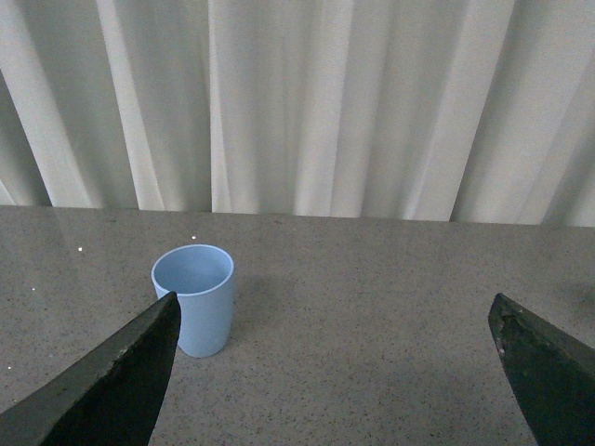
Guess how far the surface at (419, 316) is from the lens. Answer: 467 millimeters
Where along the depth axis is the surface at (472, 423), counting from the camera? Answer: 345 millimeters
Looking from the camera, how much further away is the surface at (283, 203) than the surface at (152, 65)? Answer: 176 millimeters
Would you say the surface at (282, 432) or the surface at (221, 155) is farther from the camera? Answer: The surface at (221, 155)
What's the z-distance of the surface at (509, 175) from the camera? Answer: 619 millimeters
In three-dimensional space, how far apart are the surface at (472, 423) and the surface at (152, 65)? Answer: 594 millimeters
